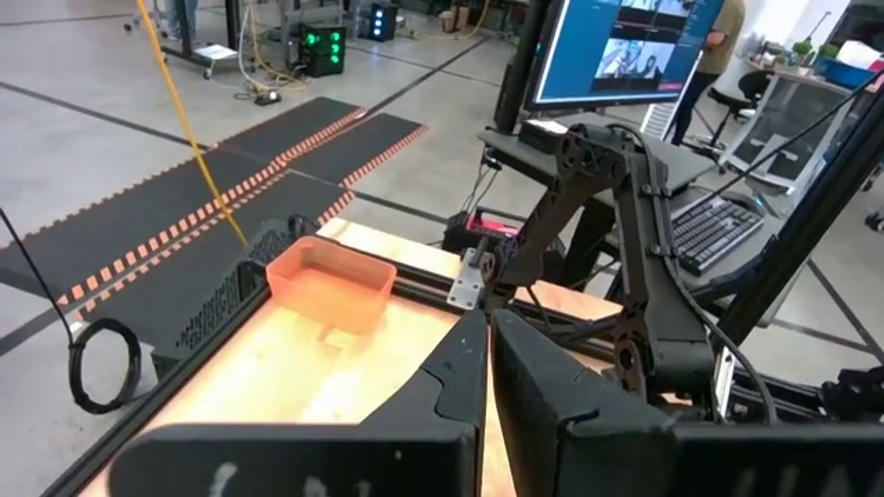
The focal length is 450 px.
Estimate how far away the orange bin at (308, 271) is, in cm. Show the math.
Actual size ≈ 19.6 cm
Opposite edges: (272, 261), (384, 304)
Size in the image = √((384 - 272)² + (304 - 261)²) = 120 px
Distance = focal length × actual size / size in the image = 450 × 19.6 / 120 = 73.5 cm
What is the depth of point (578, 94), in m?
1.09
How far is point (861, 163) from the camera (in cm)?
52.0
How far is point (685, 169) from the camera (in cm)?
125.2
